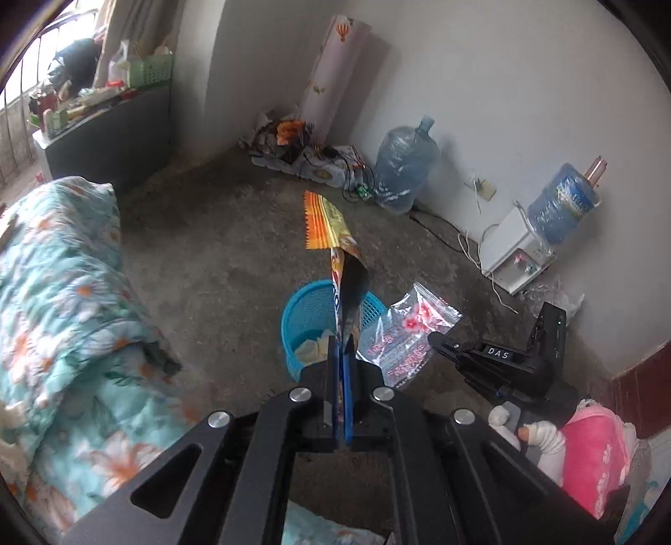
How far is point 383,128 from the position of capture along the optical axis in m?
1.142

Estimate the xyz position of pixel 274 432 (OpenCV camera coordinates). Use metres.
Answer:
(-0.017, 0.041, 0.060)

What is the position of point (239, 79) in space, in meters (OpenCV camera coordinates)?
(-0.430, -0.907, 0.829)

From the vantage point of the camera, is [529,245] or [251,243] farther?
[529,245]

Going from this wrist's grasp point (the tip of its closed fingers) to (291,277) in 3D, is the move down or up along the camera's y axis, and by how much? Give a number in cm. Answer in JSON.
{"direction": "up", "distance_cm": 5.2}

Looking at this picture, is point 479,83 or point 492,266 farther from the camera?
point 492,266

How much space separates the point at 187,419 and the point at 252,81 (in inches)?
52.10

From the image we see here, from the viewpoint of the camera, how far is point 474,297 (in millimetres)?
1067

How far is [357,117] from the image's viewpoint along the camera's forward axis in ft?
3.760

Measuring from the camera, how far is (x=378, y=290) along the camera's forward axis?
897mm

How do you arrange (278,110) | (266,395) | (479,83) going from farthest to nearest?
(278,110) → (479,83) → (266,395)

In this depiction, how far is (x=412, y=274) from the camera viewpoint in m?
1.004

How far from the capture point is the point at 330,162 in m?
1.103

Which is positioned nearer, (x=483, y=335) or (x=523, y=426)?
(x=523, y=426)

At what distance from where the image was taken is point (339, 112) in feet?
3.787

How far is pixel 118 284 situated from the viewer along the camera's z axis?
21.1 cm

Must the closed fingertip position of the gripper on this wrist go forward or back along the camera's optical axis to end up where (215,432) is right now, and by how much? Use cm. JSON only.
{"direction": "back", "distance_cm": 7.2}

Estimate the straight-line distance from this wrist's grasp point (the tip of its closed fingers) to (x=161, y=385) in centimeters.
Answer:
15.0

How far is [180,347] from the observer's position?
57.5cm

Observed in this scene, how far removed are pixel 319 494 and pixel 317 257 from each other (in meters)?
0.741

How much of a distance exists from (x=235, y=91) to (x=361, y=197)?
0.798 metres

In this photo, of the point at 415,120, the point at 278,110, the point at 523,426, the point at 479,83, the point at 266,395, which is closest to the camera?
the point at 523,426

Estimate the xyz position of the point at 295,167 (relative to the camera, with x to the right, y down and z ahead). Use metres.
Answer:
(-0.180, -0.520, 1.076)

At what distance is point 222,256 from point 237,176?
45.6 centimetres

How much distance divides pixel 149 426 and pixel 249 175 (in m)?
1.111

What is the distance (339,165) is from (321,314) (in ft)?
2.565

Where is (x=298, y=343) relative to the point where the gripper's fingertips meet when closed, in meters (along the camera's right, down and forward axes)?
(-0.096, 0.124, 0.529)
